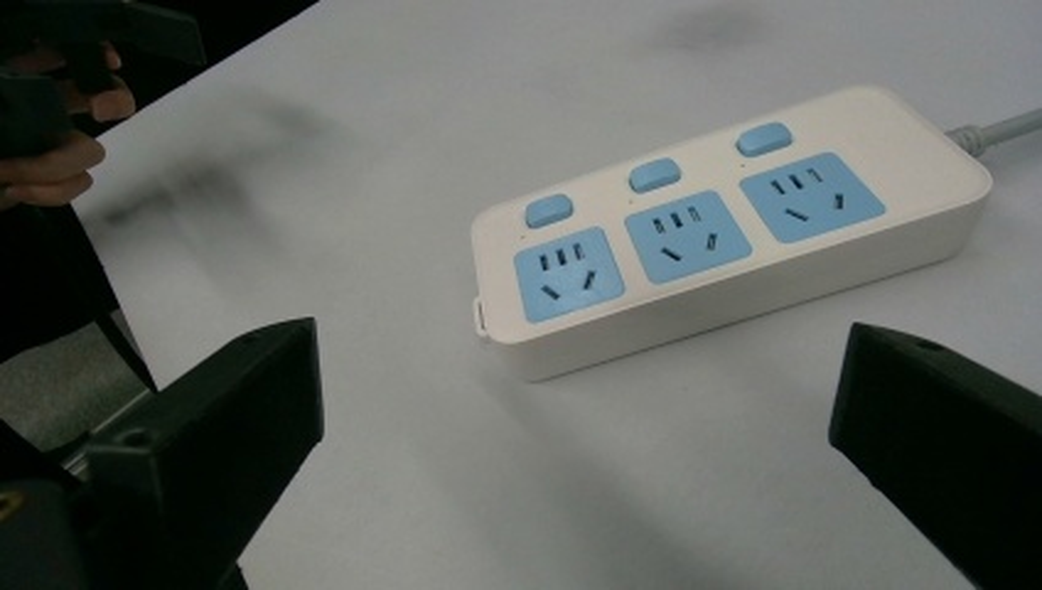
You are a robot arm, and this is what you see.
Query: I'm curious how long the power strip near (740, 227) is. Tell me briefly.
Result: Measured end to end, the power strip near (740, 227) is approximately 0.167m.
